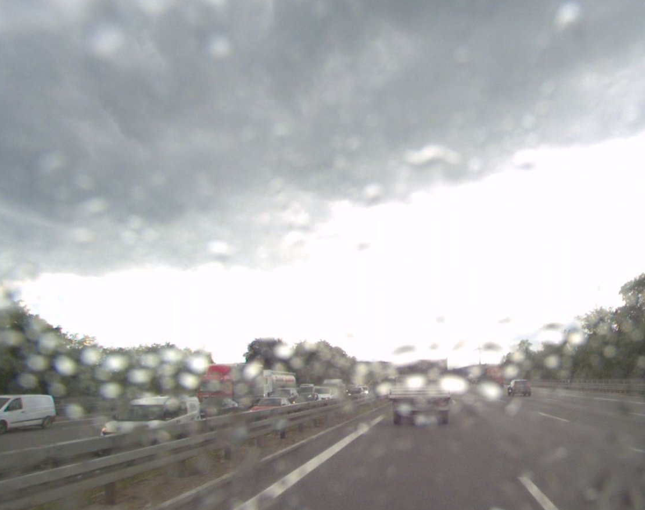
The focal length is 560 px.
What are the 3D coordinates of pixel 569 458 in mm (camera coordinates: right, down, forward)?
(4541, 3605, 9330)

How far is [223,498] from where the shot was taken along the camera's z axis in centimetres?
726

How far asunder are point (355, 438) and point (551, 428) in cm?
610

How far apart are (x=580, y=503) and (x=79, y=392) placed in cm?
6239

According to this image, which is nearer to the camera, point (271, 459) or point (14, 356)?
point (271, 459)

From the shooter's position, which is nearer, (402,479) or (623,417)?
(402,479)

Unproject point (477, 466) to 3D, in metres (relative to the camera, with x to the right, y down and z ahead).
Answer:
(2.64, 3.49, 8.86)

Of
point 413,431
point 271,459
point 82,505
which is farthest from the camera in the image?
point 413,431

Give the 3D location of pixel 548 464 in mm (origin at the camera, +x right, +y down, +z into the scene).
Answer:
(3916, 3494, 8819)

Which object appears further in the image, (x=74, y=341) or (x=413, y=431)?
(x=74, y=341)

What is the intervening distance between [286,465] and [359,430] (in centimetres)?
714

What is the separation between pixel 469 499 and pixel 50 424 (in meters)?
31.4

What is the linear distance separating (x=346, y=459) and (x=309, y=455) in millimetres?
1136

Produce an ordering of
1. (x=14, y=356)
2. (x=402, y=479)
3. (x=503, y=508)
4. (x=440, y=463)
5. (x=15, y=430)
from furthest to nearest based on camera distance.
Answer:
(x=14, y=356) > (x=15, y=430) > (x=440, y=463) > (x=402, y=479) > (x=503, y=508)

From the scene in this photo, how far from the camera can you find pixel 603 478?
23.9ft

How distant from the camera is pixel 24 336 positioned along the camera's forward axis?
173ft

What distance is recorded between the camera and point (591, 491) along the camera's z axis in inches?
257

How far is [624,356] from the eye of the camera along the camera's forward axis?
6797 centimetres

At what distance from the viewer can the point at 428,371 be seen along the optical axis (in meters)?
19.4

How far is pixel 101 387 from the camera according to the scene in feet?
196

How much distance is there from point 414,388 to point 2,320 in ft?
147

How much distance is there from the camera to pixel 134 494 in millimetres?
7762

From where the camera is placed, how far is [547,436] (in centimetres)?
1328
